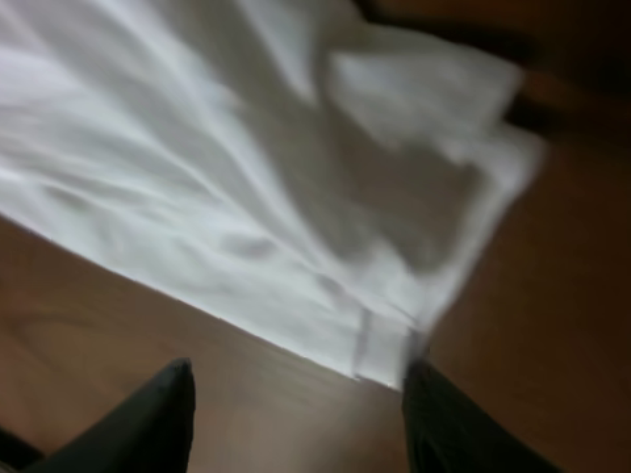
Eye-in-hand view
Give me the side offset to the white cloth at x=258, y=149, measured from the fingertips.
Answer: Left: 1.6 cm
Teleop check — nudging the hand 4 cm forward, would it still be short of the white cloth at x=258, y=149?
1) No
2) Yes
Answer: 2
